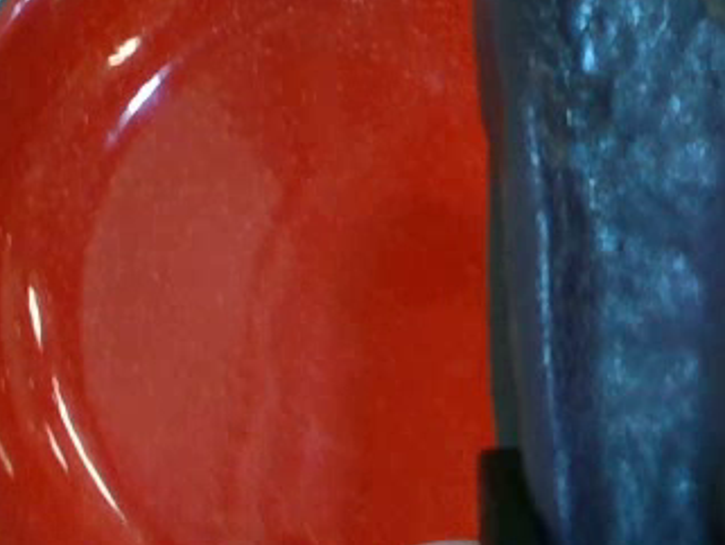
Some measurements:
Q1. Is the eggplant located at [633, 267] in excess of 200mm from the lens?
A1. Nope

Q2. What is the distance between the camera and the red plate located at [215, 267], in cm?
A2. Around 34.7cm

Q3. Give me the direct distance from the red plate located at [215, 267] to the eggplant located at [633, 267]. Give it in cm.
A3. Around 20.6cm

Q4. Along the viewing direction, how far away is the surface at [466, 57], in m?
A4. Around 0.353m

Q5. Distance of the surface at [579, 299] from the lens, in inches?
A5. Around 6.1in

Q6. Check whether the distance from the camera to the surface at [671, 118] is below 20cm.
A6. Yep

